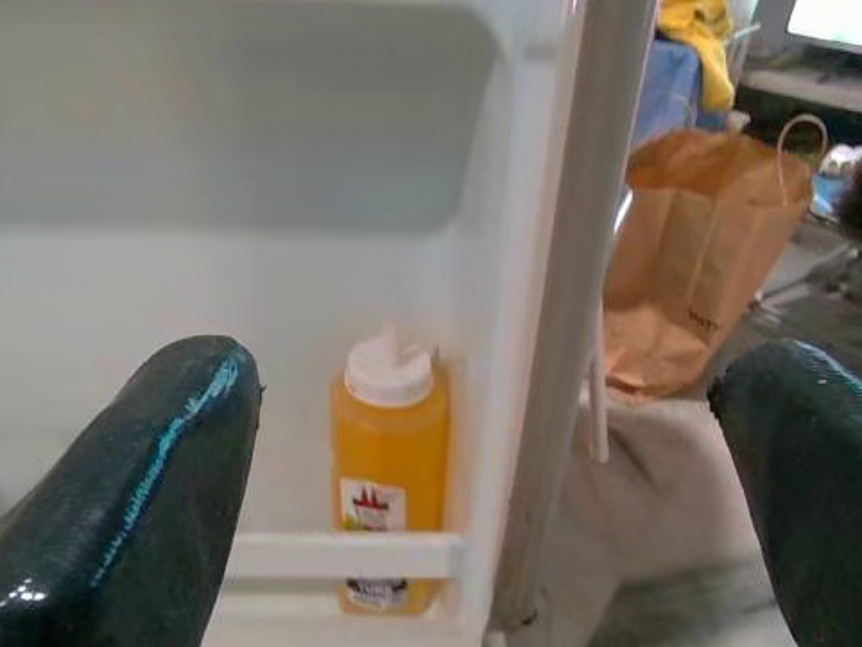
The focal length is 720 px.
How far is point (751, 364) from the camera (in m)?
0.10
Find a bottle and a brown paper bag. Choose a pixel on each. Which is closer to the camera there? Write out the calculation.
Bottle: at (389, 465), depth: about 33.3 cm
Brown paper bag: at (708, 267), depth: about 95.4 cm
Comparison: 33.3 < 95.4
Answer: bottle
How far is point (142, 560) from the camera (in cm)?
6.5
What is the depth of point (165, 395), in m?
0.08
